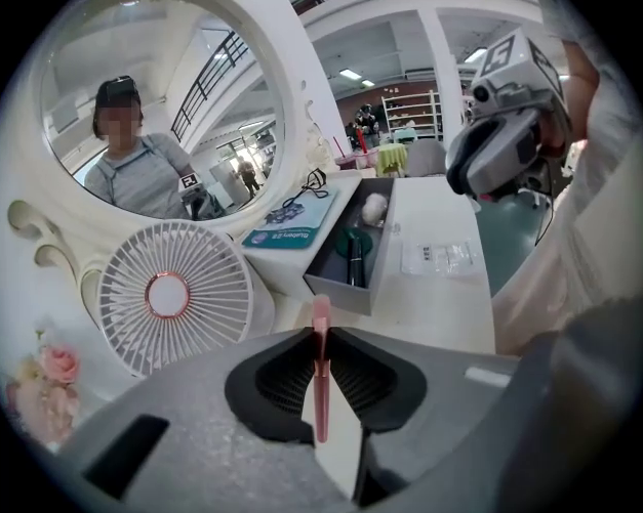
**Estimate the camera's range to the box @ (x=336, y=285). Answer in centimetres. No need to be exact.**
Roughly 14 centimetres from the viewpoint.

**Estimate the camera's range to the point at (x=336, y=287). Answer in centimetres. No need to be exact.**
Roughly 14 centimetres from the viewpoint.

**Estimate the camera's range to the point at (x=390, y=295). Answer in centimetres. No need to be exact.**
Roughly 26 centimetres from the viewpoint.

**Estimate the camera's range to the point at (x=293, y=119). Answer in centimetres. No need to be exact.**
Roughly 30 centimetres from the viewpoint.

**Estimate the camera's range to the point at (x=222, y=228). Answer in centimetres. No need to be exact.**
Roughly 21 centimetres from the viewpoint.

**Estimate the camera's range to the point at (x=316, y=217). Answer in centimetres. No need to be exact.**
Roughly 20 centimetres from the viewpoint.

